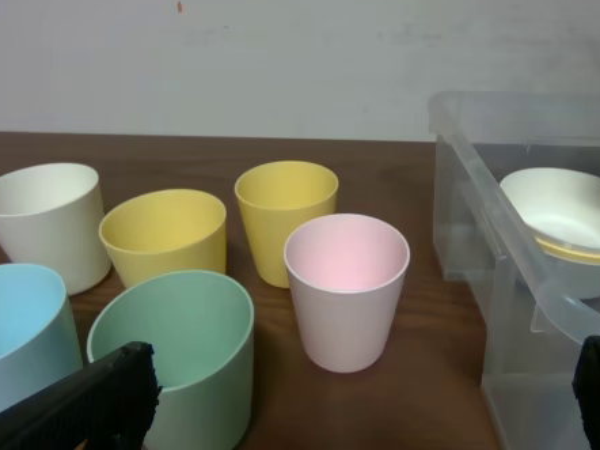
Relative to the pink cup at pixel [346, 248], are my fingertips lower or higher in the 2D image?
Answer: lower
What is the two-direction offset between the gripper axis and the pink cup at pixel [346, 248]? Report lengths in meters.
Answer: left: 0.007 m, down: 0.087 m
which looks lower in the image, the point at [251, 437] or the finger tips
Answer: the point at [251, 437]
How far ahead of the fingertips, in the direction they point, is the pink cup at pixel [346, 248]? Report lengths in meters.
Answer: 0.189 m
